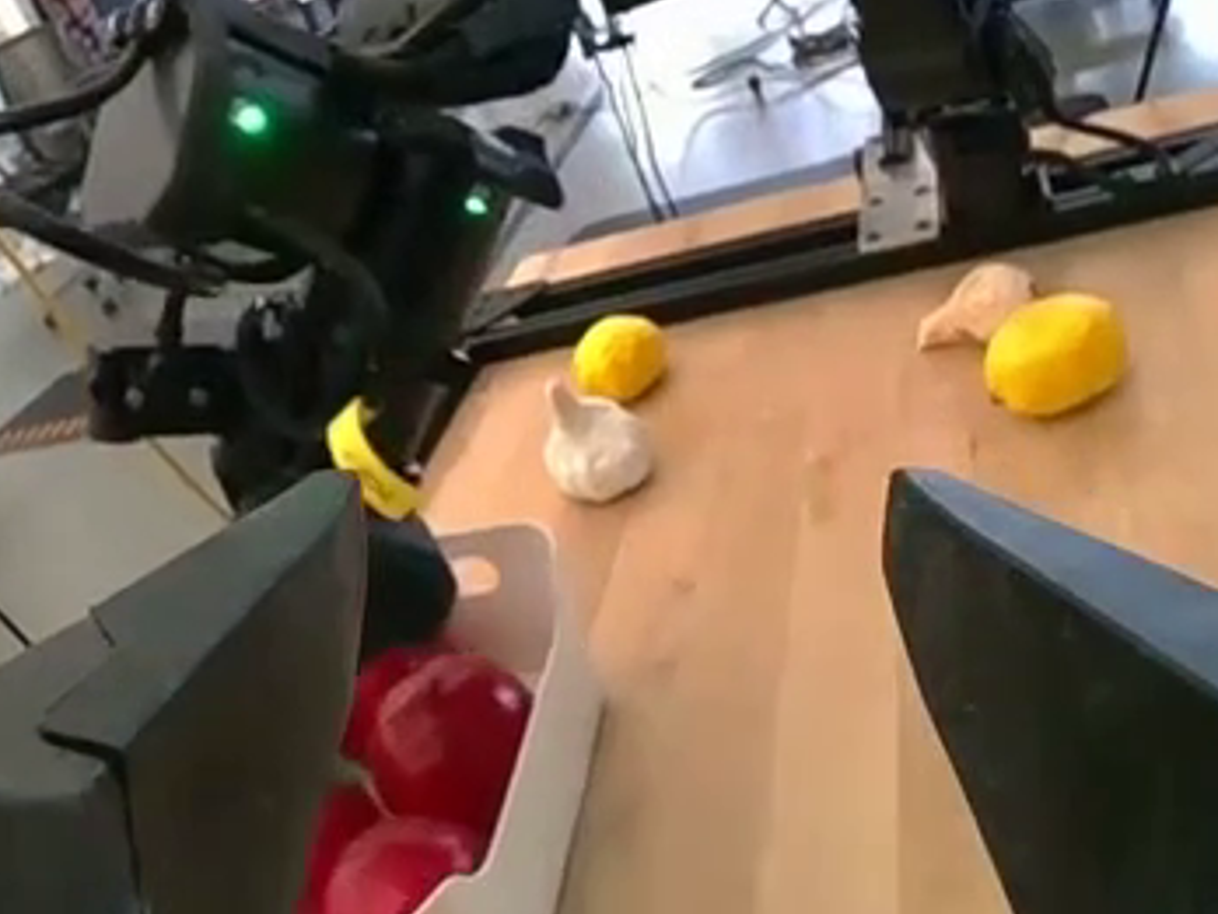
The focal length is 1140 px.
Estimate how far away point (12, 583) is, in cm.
300.7
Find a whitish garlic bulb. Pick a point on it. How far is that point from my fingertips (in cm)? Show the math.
Where the fingertips would meet: at (642, 534), depth ≈ 11.0 cm
Whitish garlic bulb: at (992, 292), depth ≈ 59.0 cm
Forward = object depth − fingertip depth = 59.0 − 11.0 = 48.0 cm
Right of the fingertips ≈ 22.7 cm
Down from the fingertips ≈ -4.2 cm
Straight-line distance = √(forward² + right² + down²) = √(48.0² + 22.7² + (-4.2)²) = 53.3 cm
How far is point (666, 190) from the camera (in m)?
3.618
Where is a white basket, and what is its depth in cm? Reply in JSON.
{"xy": [509, 625], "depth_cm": 49.4}
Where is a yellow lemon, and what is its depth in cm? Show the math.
Location: (1062, 344)
Edges: (984, 378), (1120, 332)
Apparent size = √((1120 − 984)² + (378 − 332)²) = 144 px
Physical size ≈ 6.3 cm
Distance = focal length × physical size / apparent size = 1140 × 6.3 / 144 = 49.9 cm
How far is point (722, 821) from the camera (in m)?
0.414
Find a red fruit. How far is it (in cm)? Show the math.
Location: (446, 733)
Edges: (380, 718), (514, 758)
Apparent size = √((514 − 380)² + (758 − 718)²) = 140 px
Physical size ≈ 5.2 cm
Distance = focal length × physical size / apparent size = 1140 × 5.2 / 140 = 42.3 cm
